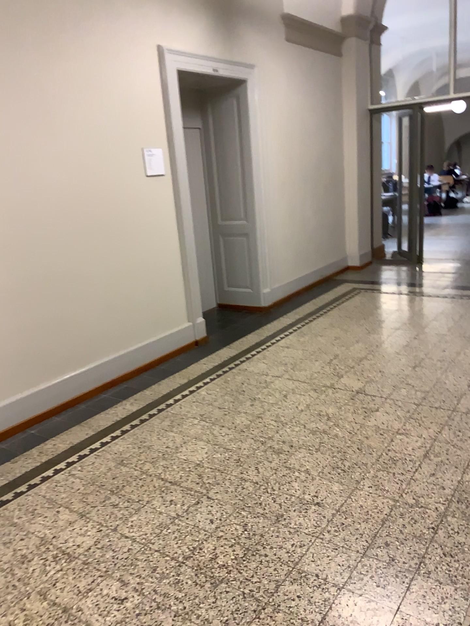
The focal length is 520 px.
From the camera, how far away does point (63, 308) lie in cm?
362

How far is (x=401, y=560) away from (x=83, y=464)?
1.71 metres

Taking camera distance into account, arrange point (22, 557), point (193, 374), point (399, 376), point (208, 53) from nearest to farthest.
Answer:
point (22, 557), point (399, 376), point (193, 374), point (208, 53)

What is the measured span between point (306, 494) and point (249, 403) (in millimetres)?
1073

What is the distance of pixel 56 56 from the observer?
3.40 metres

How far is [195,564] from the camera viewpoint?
207cm

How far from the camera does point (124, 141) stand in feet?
12.9

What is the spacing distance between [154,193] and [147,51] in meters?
1.07

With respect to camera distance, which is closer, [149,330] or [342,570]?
[342,570]

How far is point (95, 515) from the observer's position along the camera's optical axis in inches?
95.5

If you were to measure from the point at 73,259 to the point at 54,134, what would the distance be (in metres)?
0.83

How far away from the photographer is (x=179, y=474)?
8.93 feet

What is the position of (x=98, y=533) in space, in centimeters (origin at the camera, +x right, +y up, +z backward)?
(-60, -100, -230)

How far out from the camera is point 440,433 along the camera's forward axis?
2902 mm

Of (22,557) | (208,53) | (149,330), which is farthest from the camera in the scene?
(208,53)

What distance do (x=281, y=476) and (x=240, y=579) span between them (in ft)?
2.34

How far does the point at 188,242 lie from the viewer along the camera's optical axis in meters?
4.62

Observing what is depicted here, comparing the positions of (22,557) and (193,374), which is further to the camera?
(193,374)

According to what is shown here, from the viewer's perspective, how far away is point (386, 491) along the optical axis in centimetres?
244

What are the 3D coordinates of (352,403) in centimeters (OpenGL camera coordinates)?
(77, -63, -338)

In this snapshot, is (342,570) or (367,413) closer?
(342,570)

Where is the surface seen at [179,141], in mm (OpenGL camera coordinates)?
(-467, 1391, -4422)

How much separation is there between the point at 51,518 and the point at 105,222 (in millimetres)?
2144
